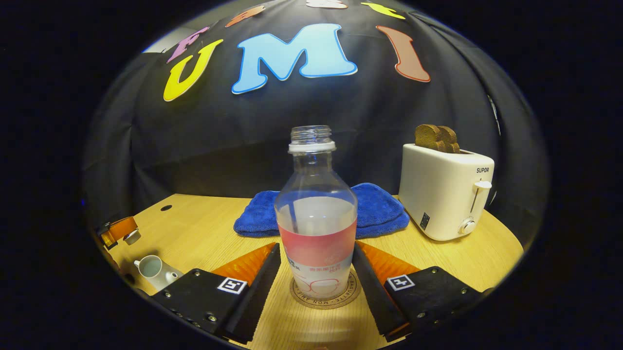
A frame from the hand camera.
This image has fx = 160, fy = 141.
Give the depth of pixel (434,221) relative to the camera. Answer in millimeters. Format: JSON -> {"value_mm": 178}
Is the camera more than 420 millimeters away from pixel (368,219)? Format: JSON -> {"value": false}
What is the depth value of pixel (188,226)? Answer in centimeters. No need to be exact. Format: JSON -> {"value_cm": 29}
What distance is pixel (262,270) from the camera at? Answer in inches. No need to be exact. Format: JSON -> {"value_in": 4}
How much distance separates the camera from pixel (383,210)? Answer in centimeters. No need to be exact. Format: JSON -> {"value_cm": 25}
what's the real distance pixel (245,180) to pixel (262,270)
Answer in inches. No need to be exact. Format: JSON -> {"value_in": 15}
